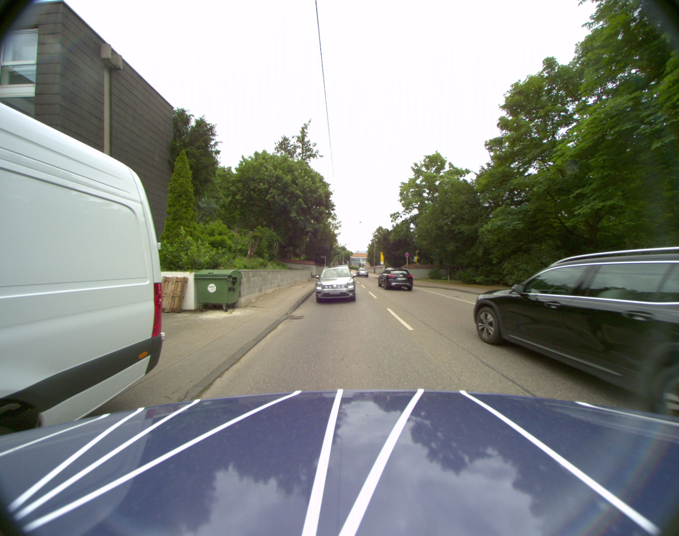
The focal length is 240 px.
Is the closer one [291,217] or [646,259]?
[646,259]

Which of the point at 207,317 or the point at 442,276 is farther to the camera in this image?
the point at 442,276

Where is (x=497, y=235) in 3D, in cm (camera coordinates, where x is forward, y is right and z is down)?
(1489, 979, -220)

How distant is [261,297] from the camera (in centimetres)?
1142

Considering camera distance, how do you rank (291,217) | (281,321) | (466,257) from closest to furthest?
(281,321) < (466,257) < (291,217)

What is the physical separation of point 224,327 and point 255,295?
4.16m

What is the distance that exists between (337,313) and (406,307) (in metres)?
2.83

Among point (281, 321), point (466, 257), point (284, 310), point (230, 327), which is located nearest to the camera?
point (230, 327)

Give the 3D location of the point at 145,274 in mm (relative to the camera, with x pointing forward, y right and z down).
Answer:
(2491, -2038, 44)

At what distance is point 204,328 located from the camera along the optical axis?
21.4ft

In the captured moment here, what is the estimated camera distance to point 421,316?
25.3ft

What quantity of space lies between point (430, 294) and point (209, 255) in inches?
470

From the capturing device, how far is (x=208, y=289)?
8.03 meters

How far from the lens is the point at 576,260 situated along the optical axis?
649 inches

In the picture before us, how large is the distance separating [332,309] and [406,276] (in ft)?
21.0

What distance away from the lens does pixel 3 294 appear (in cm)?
143

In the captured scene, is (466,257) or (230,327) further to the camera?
(466,257)

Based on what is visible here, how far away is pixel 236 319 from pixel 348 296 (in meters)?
4.67

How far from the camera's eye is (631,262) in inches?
419

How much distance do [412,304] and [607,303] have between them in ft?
25.5

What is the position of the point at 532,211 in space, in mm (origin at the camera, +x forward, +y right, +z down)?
(12619, 10135, -3124)

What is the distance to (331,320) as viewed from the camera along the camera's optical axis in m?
7.59

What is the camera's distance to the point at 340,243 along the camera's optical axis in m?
49.0
